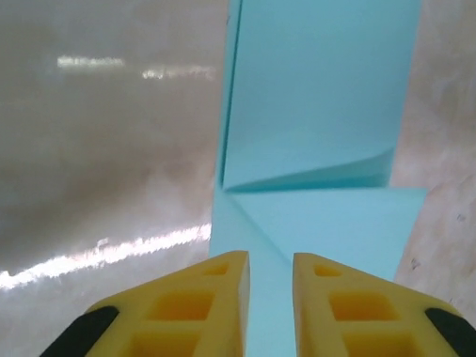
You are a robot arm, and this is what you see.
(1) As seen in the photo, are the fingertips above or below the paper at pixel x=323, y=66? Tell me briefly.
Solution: In the photo, the fingertips are below the paper at pixel x=323, y=66.
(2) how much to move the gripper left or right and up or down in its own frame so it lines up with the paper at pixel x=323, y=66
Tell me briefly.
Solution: Shift 2 cm to the right and 3 cm up.
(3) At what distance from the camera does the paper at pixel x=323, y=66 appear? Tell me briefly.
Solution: Estimated at 14 cm.
